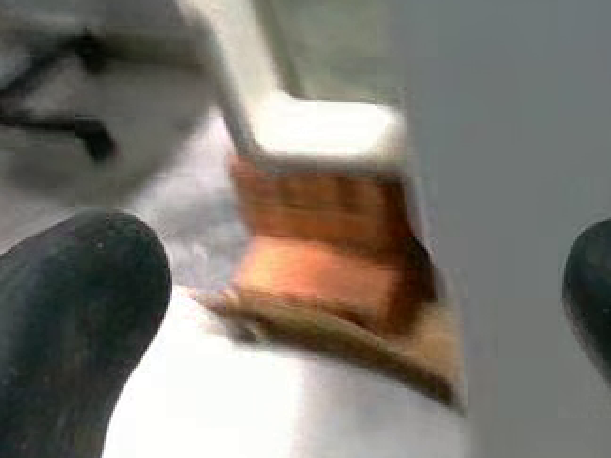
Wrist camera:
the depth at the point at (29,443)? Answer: 6.6 centimetres.
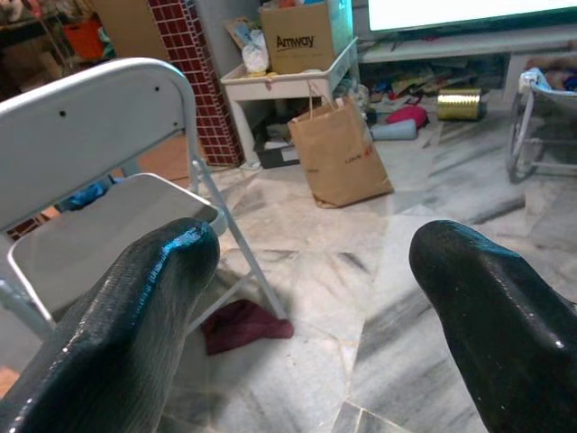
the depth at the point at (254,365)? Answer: 93.9 centimetres.
